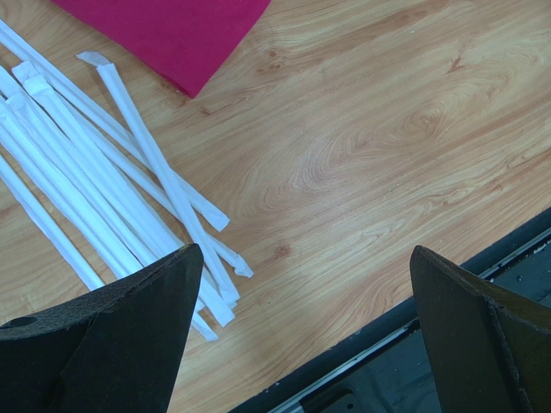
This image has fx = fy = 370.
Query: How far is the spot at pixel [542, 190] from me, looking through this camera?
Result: 42.0 cm
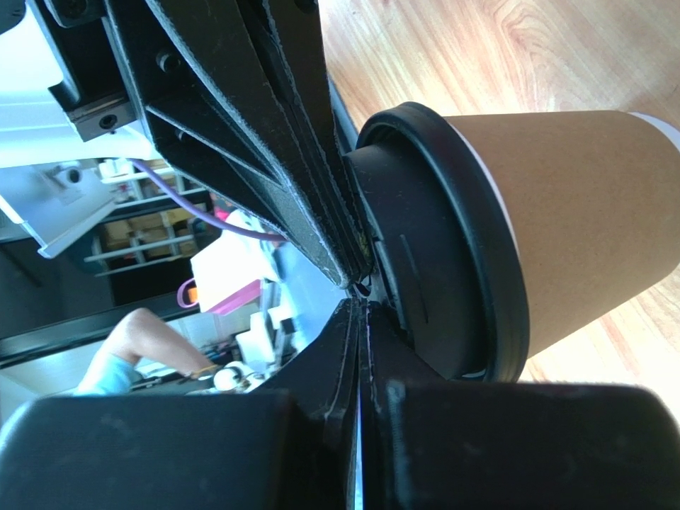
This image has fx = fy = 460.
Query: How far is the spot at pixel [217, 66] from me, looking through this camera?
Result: 10.6 cm
